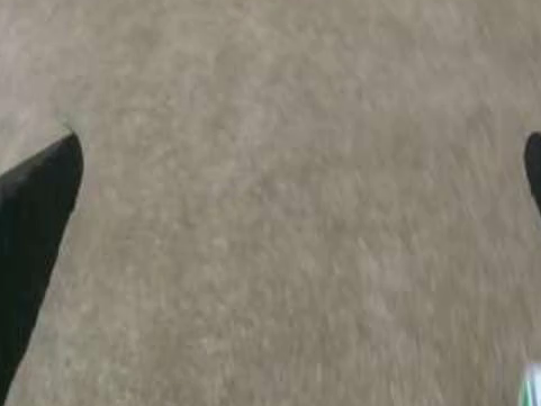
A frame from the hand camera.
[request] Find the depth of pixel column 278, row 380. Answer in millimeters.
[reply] Around 390 millimeters.
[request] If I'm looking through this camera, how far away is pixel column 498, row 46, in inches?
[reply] I'd estimate 19 inches.
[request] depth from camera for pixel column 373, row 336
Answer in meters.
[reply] I'd estimate 0.39 meters.
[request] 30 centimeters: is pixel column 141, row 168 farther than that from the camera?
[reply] yep
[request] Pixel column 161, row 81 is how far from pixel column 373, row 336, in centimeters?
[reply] It comes to 28 centimeters.
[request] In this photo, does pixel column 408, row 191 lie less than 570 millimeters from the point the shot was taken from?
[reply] yep
